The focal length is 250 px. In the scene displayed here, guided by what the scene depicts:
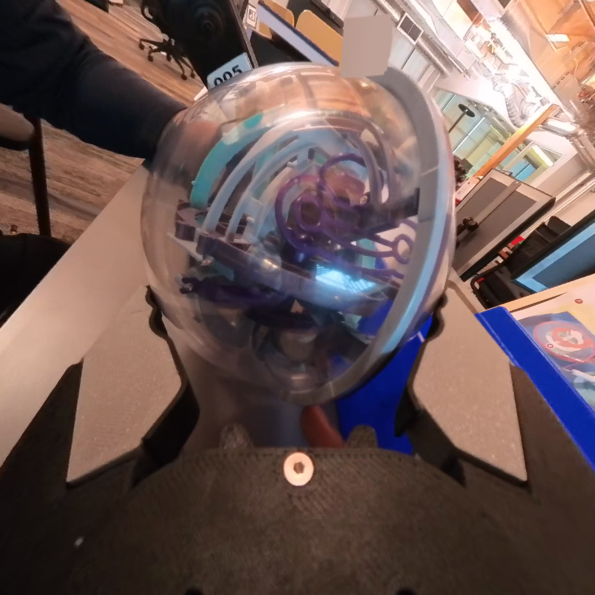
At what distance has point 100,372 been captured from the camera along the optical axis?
7.4 cm

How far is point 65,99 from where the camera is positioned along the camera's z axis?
260mm

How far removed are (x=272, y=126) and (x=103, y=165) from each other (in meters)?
1.86

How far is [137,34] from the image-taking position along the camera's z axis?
140.41 inches

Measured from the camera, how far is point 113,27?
3.23m

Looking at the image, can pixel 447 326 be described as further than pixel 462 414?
Yes

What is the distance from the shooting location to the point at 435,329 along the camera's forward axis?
9.7cm

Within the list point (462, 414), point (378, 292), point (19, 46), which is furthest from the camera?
point (19, 46)

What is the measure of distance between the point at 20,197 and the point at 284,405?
151.3 centimetres

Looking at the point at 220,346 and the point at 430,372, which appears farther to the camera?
the point at 220,346

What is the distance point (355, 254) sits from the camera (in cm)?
8.7

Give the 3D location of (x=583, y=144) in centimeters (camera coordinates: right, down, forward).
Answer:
(536.9, -287.5, 468.4)

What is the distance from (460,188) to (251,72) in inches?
135.17

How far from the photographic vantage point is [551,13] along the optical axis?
3846mm

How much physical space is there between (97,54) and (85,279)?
264mm

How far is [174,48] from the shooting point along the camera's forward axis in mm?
3360

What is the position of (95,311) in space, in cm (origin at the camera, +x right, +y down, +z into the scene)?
(-13.4, 0.9, 16.6)

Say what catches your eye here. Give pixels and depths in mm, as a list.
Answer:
- maze ball (296,231): 89 mm
- blue box (531,354): 263 mm
